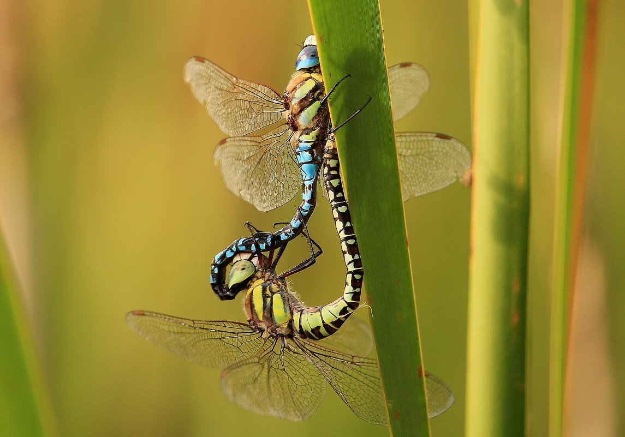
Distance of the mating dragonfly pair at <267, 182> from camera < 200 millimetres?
Yes.

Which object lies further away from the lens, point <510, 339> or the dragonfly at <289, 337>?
The dragonfly at <289, 337>.

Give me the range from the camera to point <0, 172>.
~129 millimetres.

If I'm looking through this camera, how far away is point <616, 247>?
~114 millimetres.

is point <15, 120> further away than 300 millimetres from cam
No.

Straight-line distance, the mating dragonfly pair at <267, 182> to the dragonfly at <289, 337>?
~32 millimetres.

